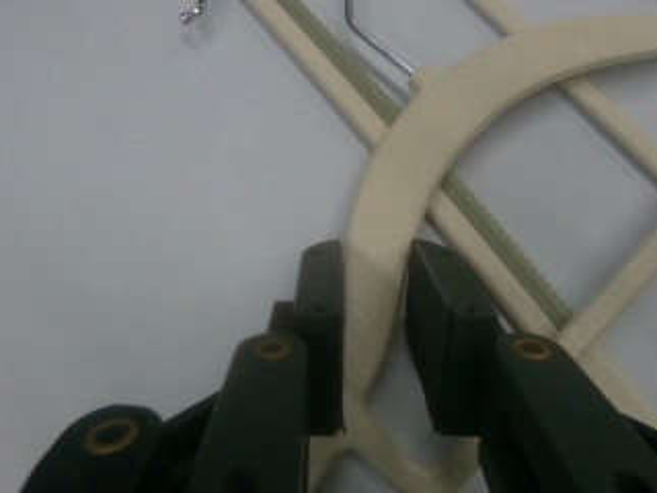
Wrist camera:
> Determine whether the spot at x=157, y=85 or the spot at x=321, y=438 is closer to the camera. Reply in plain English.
In the depth comparison of the spot at x=157, y=85 and the spot at x=321, y=438, the closer one is the spot at x=321, y=438.
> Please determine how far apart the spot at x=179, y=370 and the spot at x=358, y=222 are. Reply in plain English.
The straight-line distance between the spot at x=179, y=370 and the spot at x=358, y=222 is 5.8 centimeters.
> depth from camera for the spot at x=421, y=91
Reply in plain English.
The z-distance from the camera to the spot at x=421, y=91 is 9.9 centimeters.
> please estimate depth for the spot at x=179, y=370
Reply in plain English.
The distance from the camera to the spot at x=179, y=370 is 10.9 centimeters.
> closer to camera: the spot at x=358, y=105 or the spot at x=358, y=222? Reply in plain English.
From the camera's viewpoint, the closer of the spot at x=358, y=105 and the spot at x=358, y=222 is the spot at x=358, y=222.
